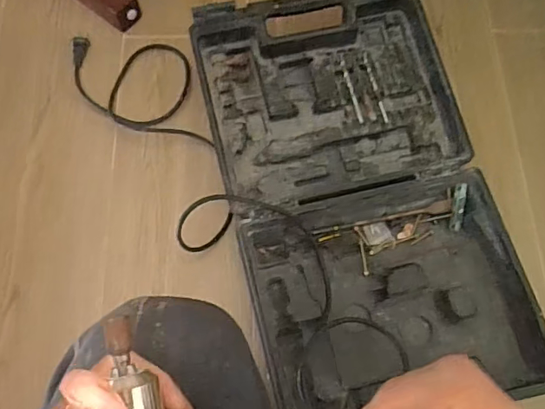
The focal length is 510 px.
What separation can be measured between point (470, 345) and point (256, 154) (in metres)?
0.384

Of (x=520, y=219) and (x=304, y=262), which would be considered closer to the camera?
(x=304, y=262)

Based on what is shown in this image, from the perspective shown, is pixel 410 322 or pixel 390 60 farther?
pixel 390 60

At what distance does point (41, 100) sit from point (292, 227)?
1.446 feet

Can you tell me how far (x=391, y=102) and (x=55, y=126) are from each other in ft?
1.672

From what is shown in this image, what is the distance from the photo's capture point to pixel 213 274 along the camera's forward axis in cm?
69.8

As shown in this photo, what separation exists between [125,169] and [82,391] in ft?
1.958

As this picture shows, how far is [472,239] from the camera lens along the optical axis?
692 mm

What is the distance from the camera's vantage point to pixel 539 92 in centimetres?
79.0

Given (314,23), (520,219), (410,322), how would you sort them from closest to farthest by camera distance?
(410,322) < (520,219) < (314,23)

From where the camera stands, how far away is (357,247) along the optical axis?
69.9 centimetres

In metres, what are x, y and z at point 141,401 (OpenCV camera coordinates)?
(-0.062, 0.093, 0.241)

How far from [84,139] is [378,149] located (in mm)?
442

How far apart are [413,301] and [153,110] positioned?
47.3 cm

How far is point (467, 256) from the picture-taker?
2.260ft

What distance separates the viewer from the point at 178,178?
75.1 centimetres

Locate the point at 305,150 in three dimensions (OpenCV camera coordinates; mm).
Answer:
(48, -78, 731)

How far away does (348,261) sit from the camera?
2.260ft

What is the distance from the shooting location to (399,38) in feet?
2.591

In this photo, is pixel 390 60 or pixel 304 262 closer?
pixel 304 262

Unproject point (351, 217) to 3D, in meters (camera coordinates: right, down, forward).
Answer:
(0.108, 0.018, 0.696)

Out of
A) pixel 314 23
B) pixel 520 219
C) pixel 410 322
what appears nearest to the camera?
pixel 410 322

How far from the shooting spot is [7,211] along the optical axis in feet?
2.393
